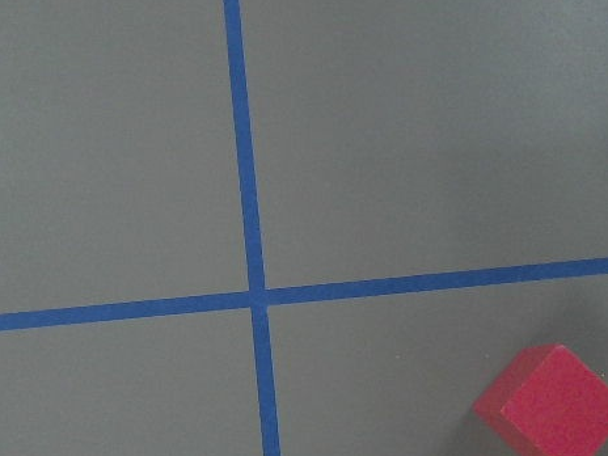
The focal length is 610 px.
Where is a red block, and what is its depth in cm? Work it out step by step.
Position in the image: (548, 404)
Edges: (507, 368), (596, 449)
Apparent span = √((596 − 507)² + (449 − 368)²) = 120 px
True span ≈ 6.2 cm
Distance = focal length × true span ÷ apparent span = 610 × 6.2 ÷ 120 = 31.5 cm
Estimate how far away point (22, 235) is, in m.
0.372
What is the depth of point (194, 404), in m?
0.361
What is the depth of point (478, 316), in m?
0.370
